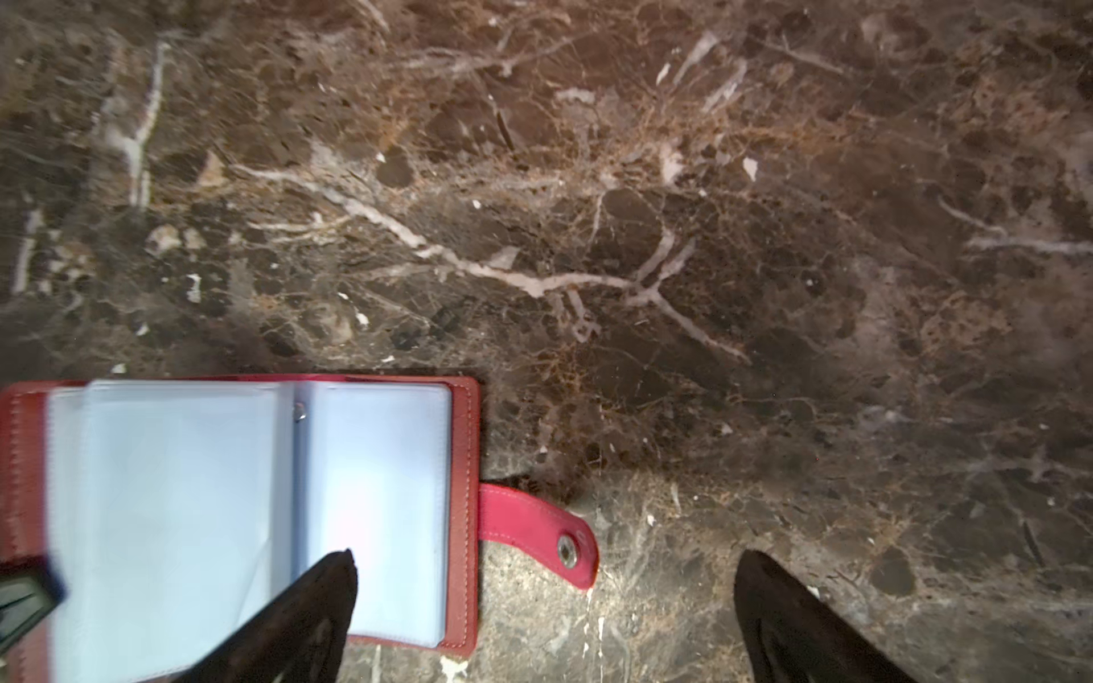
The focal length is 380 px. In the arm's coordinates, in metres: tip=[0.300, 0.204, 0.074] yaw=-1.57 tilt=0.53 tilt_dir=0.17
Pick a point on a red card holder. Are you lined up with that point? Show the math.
Red card holder: pixel (495, 513)
Going straight down, the gripper lands at: (554, 514)
Offset right in the image ≈ -0.024 m
Offset up in the image ≈ -0.006 m
Image right, in the arm's axes = (cos(yaw), sin(yaw)) = (cos(-1.57), sin(-1.57)) = (0.001, -1.000)
Image up, in the arm's axes = (-sin(yaw), cos(yaw)) = (1.000, 0.001)
Move = offset right × image right + offset up × image up = -0.024 × (0.001, -1.000) + (-0.006) × (1.000, 0.001) = (-0.006, 0.024) m
New position = tip + move = (0.300, 0.204) + (-0.006, 0.024) = (0.294, 0.228) m
Distance to move = √((-0.006)² + 0.024²) = 0.025 m
Lined up (within 0.02 m)? 0.025 ≥ 0.02, so no
